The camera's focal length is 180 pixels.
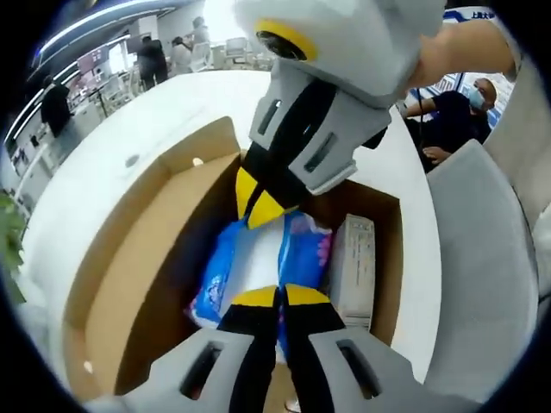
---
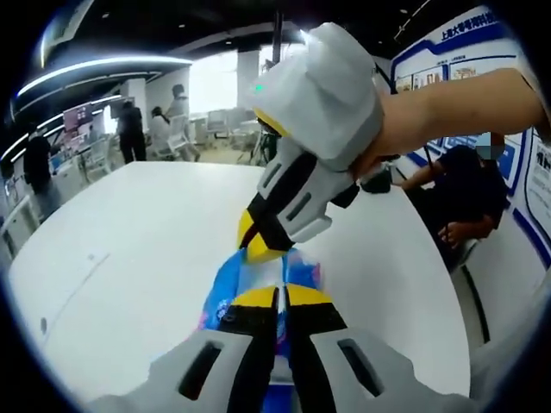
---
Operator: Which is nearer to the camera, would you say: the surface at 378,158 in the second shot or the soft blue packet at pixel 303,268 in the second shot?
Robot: surface at 378,158 in the second shot
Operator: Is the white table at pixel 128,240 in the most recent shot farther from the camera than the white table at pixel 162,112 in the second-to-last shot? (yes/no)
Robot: No.
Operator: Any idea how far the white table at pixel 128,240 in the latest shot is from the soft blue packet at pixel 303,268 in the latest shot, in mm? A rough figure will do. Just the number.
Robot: 307
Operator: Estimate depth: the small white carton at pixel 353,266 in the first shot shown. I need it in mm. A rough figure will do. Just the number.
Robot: 125
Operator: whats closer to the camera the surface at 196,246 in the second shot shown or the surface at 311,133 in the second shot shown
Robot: surface at 311,133 in the second shot shown
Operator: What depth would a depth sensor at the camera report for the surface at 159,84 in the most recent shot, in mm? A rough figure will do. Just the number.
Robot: 3896
